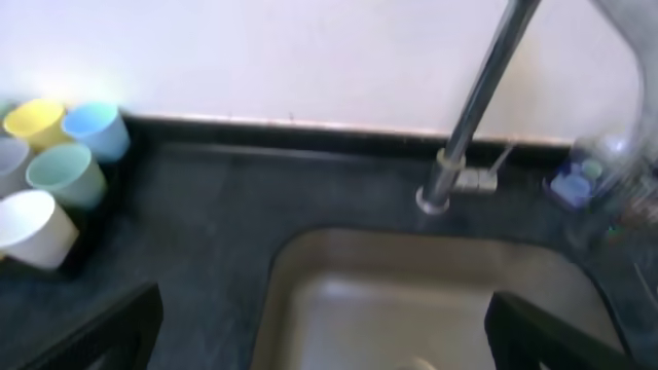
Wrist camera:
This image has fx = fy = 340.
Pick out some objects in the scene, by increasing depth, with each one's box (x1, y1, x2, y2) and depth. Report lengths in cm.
1. white cup: [0, 190, 79, 269]; 36.4 cm
2. metal sink: [251, 229, 622, 370]; 41.8 cm
3. black tray: [0, 133, 144, 281]; 43.4 cm
4. green cup: [26, 144, 107, 210]; 44.3 cm
5. metal faucet: [416, 0, 540, 214]; 47.8 cm
6. yellow cup: [4, 99, 73, 151]; 48.5 cm
7. blue cup: [62, 103, 131, 163]; 50.2 cm

